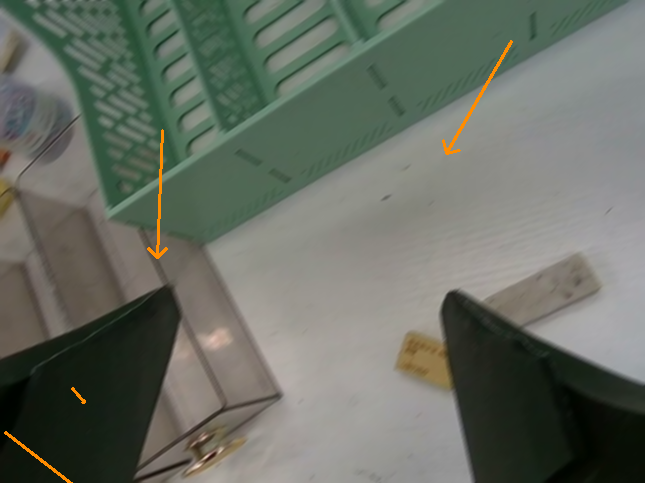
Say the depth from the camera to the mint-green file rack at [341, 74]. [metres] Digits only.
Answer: 0.235
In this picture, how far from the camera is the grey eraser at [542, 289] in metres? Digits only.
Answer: 0.253
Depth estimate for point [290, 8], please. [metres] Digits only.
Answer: 0.352
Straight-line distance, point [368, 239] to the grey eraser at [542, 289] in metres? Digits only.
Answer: 0.102
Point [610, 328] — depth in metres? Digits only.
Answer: 0.243
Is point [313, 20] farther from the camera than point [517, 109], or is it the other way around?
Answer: point [313, 20]
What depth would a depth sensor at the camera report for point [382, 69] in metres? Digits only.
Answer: 0.243
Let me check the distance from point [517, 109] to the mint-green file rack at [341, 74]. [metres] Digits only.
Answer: 0.110
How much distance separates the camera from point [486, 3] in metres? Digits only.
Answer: 0.227
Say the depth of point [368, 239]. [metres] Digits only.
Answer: 0.303
